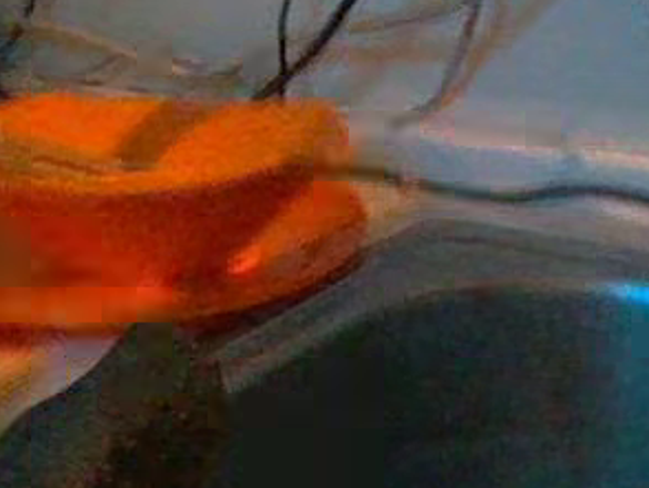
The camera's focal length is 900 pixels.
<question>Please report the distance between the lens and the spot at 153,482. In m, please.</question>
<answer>Maybe 0.078 meters.</answer>
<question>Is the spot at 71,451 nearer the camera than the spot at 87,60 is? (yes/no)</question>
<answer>yes</answer>
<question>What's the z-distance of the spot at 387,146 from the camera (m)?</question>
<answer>It's 0.559 meters away.</answer>
